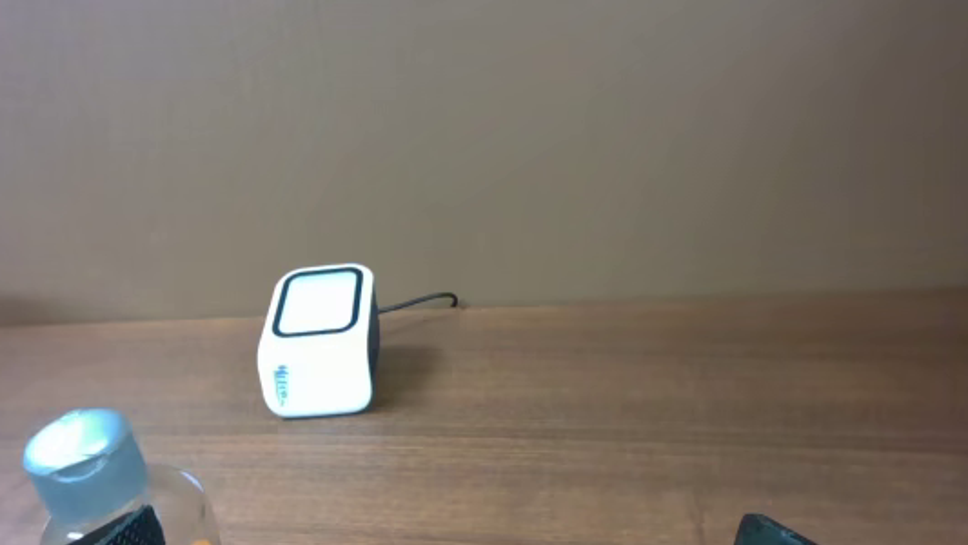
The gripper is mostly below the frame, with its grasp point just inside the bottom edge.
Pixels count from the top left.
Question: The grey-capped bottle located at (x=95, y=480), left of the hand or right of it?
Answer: Left.

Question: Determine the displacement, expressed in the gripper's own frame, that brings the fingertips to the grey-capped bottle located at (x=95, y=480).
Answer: Left: 104 mm / down: 42 mm / forward: 65 mm.

